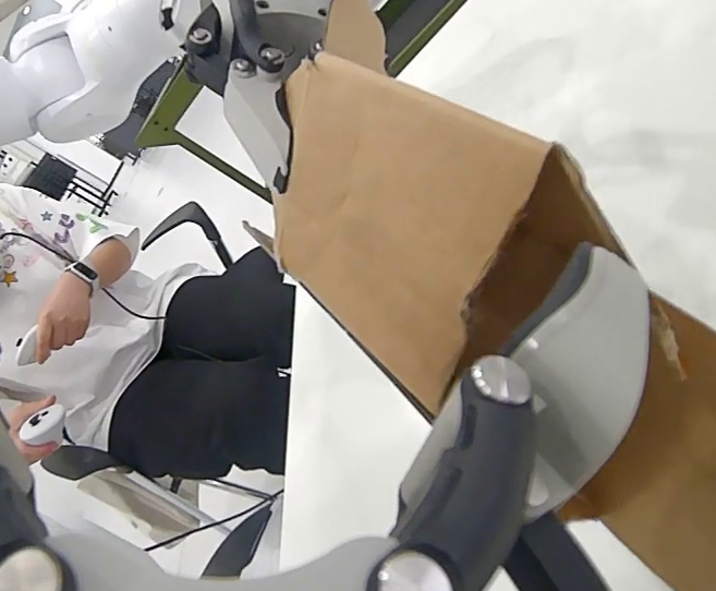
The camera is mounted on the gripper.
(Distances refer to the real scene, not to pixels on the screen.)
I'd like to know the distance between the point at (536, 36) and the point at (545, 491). I get 0.396 m.
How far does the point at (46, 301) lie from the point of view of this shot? Somewhere near 0.772 m.
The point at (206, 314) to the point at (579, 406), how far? I'd say 0.799 m.
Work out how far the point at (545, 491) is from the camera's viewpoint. Looks like 0.088 m.
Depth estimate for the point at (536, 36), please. The depth is 0.394 m.
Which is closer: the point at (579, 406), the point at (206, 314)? The point at (579, 406) is closer.
